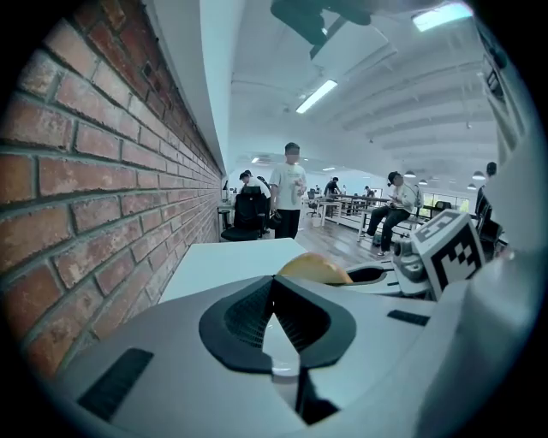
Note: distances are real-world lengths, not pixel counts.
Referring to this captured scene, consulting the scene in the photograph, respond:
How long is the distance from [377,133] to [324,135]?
1.877m

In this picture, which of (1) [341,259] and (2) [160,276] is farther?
(1) [341,259]

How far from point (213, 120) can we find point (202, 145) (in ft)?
1.268

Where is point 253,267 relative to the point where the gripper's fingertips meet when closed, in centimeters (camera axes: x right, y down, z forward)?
(-8.5, 14.2, 36.6)

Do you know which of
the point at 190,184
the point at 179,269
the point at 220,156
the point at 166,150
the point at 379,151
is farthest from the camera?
the point at 379,151

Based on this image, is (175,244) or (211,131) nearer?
(175,244)

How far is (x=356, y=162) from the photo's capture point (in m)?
3.760

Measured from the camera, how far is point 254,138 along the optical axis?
283.6 centimetres

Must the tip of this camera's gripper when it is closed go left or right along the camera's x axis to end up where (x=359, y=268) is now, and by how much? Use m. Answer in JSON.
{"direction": "right", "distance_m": 0.121}

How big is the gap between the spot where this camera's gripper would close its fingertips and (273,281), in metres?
0.016

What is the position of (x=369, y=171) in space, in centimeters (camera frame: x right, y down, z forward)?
(354.7, -169.1, 400.3)

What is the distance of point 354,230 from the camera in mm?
3330

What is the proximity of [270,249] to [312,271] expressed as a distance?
49.7 cm

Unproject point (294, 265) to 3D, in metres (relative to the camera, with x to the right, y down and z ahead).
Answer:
(0.026, 0.064, 0.161)

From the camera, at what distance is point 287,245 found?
679 millimetres

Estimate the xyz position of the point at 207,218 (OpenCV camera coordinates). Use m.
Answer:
(-0.620, 0.015, 1.130)

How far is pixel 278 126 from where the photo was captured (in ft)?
9.360

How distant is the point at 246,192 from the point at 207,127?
131.8cm

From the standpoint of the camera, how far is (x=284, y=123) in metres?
2.860

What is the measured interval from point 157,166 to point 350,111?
4.031 m

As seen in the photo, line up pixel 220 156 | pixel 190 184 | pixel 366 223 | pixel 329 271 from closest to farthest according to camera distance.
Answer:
pixel 329 271, pixel 190 184, pixel 220 156, pixel 366 223

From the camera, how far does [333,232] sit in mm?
3195

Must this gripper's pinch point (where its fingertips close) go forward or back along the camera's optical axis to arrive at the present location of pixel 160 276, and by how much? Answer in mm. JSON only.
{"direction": "forward", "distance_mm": 182}

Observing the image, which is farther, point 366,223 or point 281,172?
point 366,223

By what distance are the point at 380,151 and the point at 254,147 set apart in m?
4.694

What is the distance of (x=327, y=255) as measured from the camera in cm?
201.4

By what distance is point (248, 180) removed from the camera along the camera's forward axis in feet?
8.474
